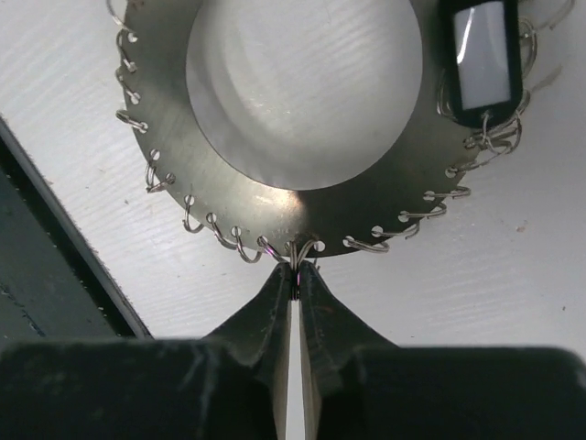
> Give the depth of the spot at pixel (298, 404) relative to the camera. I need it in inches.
3.9 inches
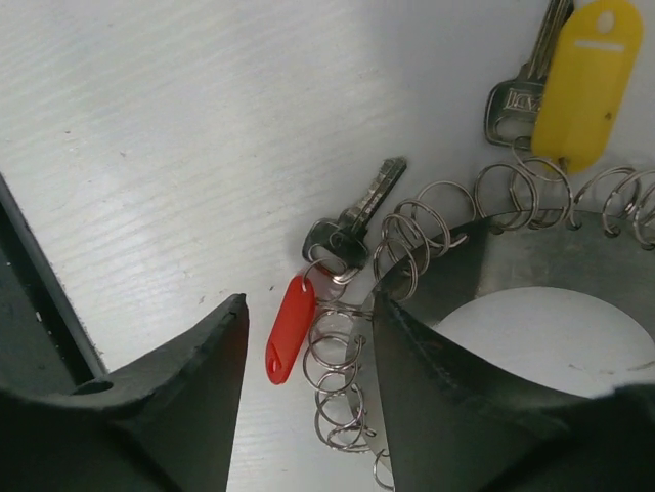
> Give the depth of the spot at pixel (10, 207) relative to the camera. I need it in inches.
7.9 inches
